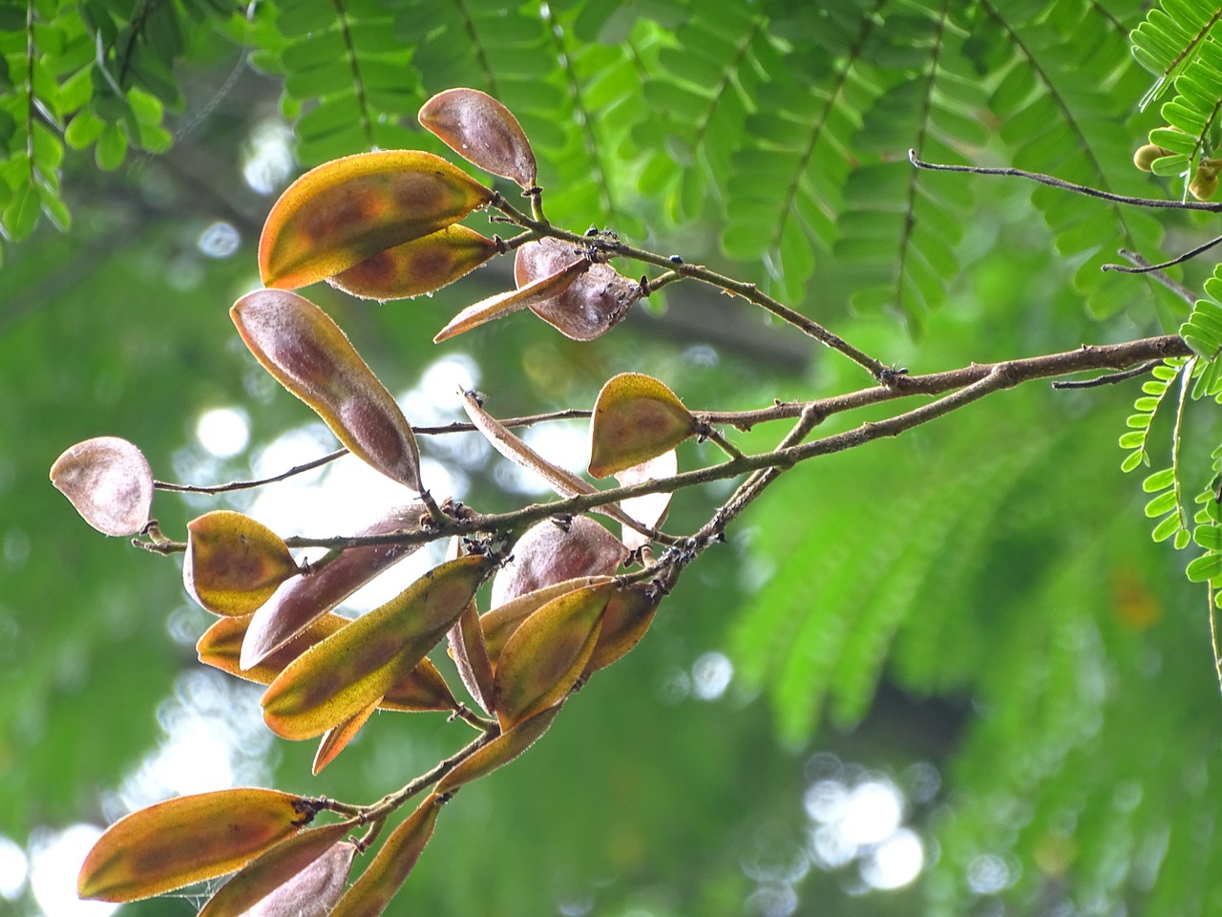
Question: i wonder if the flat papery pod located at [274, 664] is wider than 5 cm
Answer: no

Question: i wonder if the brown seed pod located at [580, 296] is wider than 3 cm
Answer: no

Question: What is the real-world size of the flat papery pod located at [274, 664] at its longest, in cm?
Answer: 6.3

